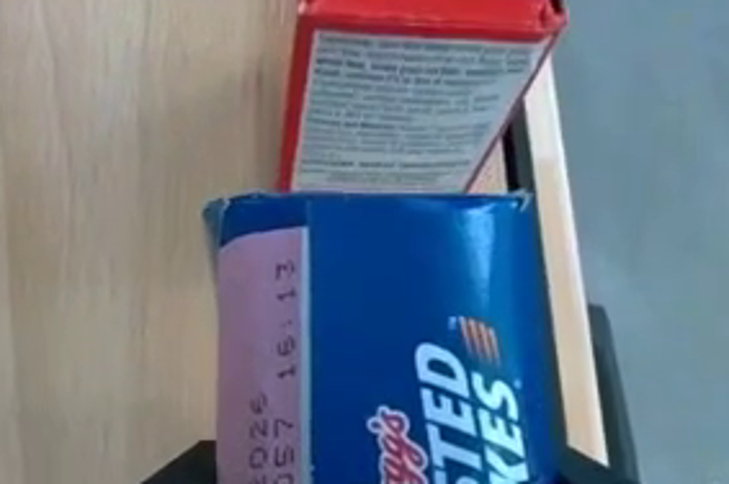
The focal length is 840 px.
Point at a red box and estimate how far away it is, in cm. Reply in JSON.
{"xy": [434, 16], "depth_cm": 12.2}
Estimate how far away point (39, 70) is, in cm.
24.1
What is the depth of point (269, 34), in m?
0.255
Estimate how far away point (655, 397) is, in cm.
119.4
